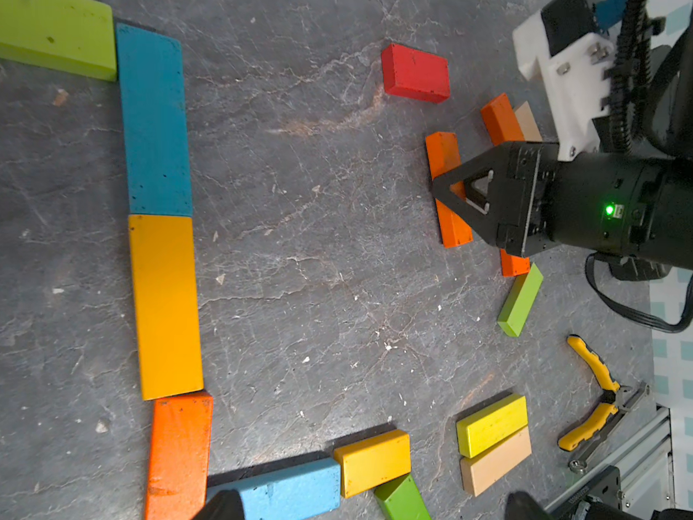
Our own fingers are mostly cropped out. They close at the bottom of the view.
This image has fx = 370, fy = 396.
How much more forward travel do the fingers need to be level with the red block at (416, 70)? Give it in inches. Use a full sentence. To be level with the red block at (416, 70), the gripper must still advance 11.1in.
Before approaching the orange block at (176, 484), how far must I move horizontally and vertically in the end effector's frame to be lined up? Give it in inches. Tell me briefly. Shift 4.1in to the left and 3.3in down.
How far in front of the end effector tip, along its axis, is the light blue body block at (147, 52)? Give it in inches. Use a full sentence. The approach-axis offset between the TCP and the light blue body block at (147, 52) is 6.5in.
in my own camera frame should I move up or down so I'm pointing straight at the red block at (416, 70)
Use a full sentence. In the gripper's camera frame, the direction toward the red block at (416, 70) is up.
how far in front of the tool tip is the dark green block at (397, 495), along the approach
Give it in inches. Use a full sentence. For the fingertips to be even with the dark green block at (397, 495), the arm must advance 5.0in.
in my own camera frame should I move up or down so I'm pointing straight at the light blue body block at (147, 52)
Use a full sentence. To face the light blue body block at (147, 52) head-on, the arm should shift in its camera frame up.
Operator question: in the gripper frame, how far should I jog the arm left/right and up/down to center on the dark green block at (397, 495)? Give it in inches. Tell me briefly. Go 0.8in to the right and 6.4in down.
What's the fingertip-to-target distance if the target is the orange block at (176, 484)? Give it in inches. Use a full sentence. The distance from the fingertips to the orange block at (176, 484) is 6.0in.
